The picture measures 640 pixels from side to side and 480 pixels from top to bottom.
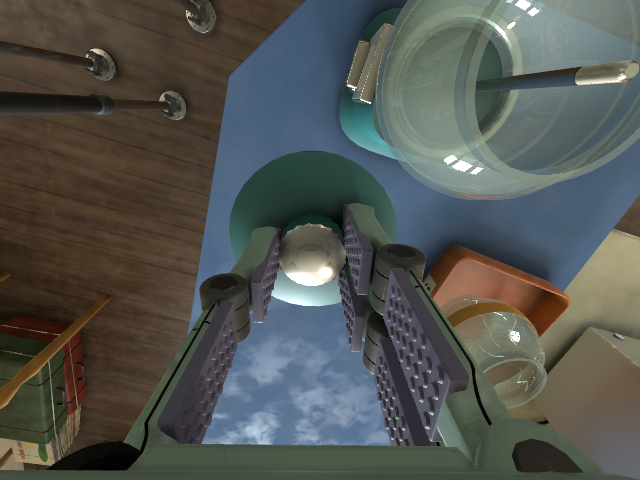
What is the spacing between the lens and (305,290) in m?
0.163

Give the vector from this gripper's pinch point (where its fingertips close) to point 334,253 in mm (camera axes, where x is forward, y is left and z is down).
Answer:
(3, -11, -4)

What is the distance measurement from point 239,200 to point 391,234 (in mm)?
79

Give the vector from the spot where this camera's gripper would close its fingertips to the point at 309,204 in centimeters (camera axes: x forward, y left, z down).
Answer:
(1.2, 0.1, -2.7)

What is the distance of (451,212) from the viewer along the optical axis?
0.361 meters

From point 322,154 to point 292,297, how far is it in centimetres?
8.1

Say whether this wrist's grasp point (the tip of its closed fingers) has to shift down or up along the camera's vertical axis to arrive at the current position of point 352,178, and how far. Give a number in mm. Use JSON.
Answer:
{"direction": "up", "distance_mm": 39}

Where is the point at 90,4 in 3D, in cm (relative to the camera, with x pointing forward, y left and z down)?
(94.9, 73.6, -75.6)

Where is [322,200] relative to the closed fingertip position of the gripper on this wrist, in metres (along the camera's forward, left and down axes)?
(0.011, -0.005, -0.029)

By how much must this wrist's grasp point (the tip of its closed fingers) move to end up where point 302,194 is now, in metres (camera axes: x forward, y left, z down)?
(0.010, 0.004, -0.032)

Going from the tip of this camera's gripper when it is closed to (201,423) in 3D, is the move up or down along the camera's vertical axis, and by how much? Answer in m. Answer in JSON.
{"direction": "down", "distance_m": 0.032}

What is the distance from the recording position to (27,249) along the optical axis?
1.310 m

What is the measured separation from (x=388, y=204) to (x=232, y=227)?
0.264 feet

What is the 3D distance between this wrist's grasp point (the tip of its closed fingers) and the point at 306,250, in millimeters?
6

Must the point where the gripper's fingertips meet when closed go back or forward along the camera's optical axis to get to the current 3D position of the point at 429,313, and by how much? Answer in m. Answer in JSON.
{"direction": "back", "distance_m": 0.064}

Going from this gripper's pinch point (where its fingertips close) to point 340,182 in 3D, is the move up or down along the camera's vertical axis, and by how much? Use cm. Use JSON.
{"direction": "up", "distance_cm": 3.7}

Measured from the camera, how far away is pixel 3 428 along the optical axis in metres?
1.400

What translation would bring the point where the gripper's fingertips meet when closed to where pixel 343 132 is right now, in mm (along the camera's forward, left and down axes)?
(190, -30, -127)

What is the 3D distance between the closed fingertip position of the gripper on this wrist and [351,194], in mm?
39

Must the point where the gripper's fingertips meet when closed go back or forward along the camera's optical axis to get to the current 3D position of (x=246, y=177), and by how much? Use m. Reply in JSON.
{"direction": "forward", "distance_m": 0.209}
